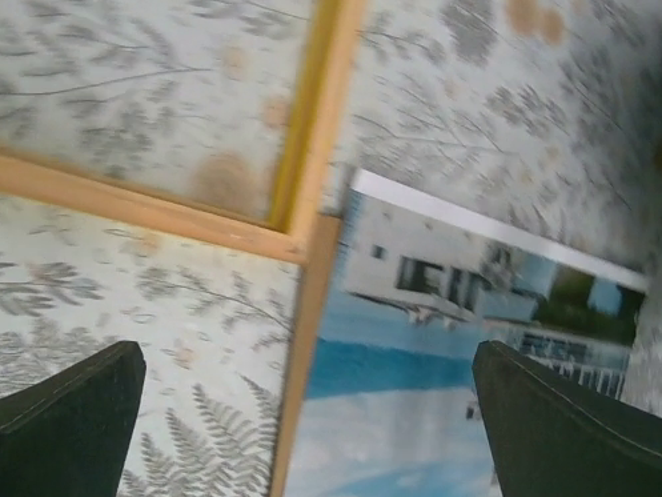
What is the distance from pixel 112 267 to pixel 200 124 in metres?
0.087

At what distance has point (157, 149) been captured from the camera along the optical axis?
0.291m

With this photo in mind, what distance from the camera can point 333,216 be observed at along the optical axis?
35.5cm

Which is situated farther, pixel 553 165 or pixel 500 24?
pixel 553 165

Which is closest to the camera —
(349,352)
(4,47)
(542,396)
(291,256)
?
(542,396)

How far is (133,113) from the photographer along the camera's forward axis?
0.283 metres

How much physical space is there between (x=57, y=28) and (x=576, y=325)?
46.8cm

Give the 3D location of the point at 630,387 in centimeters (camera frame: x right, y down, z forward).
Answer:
(31.6, 14.7, 60.0)

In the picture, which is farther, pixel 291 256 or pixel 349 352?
pixel 349 352

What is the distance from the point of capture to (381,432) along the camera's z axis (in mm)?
393

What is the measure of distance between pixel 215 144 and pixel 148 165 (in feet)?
0.126

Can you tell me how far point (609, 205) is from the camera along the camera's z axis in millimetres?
546

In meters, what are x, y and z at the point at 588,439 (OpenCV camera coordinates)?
(0.040, 0.030, 0.088)

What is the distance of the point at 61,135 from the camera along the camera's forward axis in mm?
265

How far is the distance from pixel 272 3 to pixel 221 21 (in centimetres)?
3.4

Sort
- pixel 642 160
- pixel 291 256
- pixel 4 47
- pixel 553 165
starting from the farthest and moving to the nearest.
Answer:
1. pixel 642 160
2. pixel 553 165
3. pixel 291 256
4. pixel 4 47

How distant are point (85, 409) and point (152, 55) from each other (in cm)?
22.2

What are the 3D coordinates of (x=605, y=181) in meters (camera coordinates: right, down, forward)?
(0.255, -0.061, 0.538)

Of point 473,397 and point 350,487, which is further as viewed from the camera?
point 473,397

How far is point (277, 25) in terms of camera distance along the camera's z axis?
326 millimetres

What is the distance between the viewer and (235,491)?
1.090 feet

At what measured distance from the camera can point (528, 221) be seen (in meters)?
0.475

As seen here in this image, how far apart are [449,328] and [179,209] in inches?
8.80
